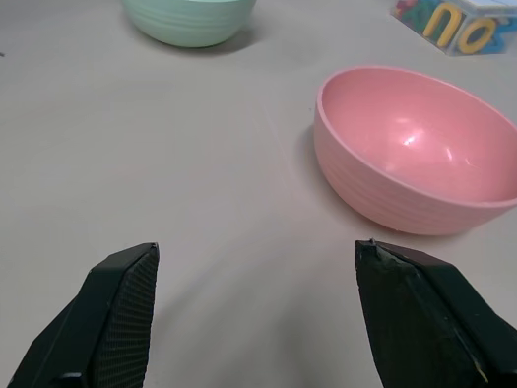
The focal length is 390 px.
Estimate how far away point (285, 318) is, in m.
0.183
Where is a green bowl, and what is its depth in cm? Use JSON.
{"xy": [181, 10], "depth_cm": 29.8}
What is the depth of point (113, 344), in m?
0.066
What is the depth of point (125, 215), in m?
0.211
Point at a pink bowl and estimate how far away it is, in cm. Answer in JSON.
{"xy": [423, 158], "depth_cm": 27.1}
